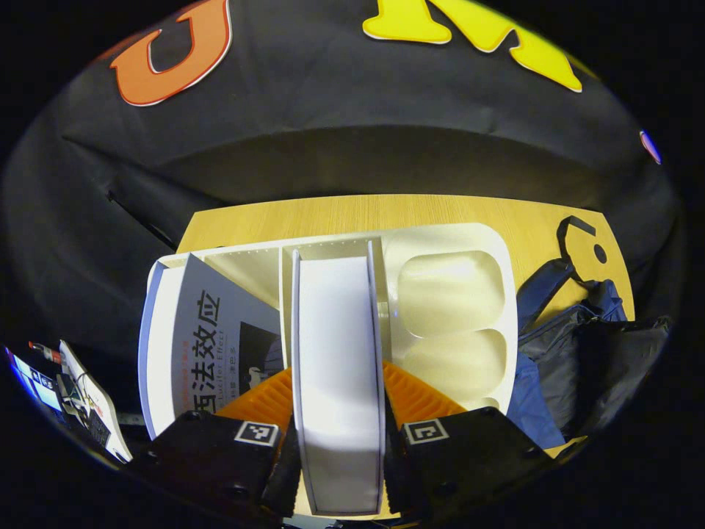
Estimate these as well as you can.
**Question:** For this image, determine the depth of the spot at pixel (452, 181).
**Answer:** Approximately 36.9 cm.

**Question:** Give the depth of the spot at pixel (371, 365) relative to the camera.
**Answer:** It's roughly 10.4 cm from the lens.

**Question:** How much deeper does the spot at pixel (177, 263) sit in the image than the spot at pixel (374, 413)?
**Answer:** 9.0 cm farther.

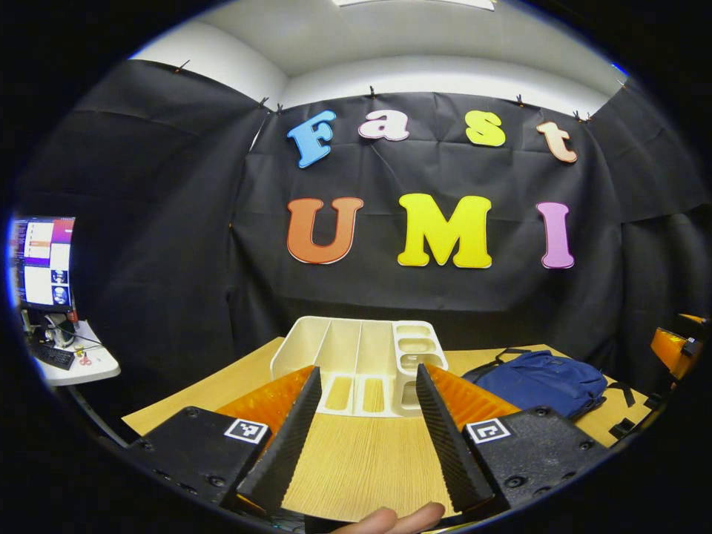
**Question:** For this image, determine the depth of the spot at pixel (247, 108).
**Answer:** Approximately 86.5 cm.

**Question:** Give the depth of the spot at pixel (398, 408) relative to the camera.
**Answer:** It's roughly 37.0 cm from the lens.

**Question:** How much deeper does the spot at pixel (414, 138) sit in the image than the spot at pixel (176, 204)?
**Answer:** 14.0 cm farther.

